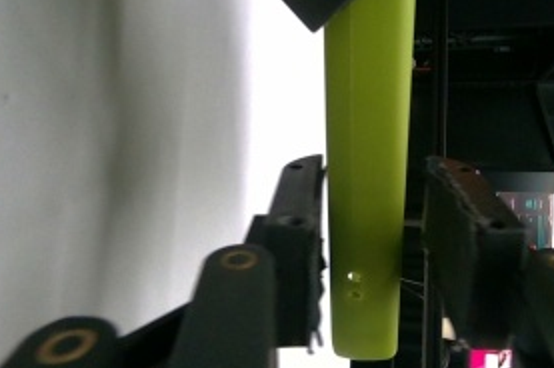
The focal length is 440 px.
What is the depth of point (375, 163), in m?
0.09
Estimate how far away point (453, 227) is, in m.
0.08
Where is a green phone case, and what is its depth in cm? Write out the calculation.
Location: (371, 29)
Edge pixels: (328, 151), (404, 155)
Span in the image = sqrt((404 - 328)^2 + (155 - 151)^2) = 76 px
Real span ≈ 1.6 cm
Distance from the camera = focal length * real span / span in the image = 440 * 1.6 / 76 = 9.3 cm
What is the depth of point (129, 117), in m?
0.13
